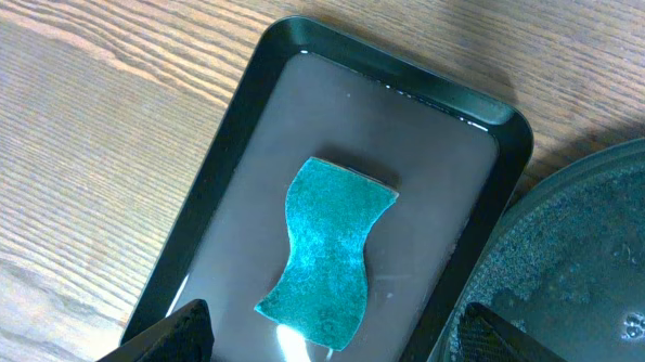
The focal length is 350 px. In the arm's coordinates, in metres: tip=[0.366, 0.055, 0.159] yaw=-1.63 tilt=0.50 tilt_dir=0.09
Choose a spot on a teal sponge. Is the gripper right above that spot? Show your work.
Teal sponge: pixel (327, 255)
Spot straight below the gripper: (351, 255)
Offset right in the image ≈ -0.016 m
Offset up in the image ≈ -0.001 m
Image right, in the arm's axes = (cos(yaw), sin(yaw)) = (cos(-1.63), sin(-1.63)) = (-0.059, -0.998)
Image up, in the arm's axes = (-sin(yaw), cos(yaw)) = (0.998, -0.059)
Move = offset right * image right + offset up * image up = -0.016 * (-0.059, -0.998) + (-0.001) * (0.998, -0.059) = (0.000, 0.016) m
Target = tip + move = (0.366, 0.055) + (0.000, 0.016) = (0.366, 0.071) m
Length of the move = sqrt(0.000^2 + 0.016^2) = 0.016 m
Lined up (within 0.02 m)? 0.016 < 0.02, so yes
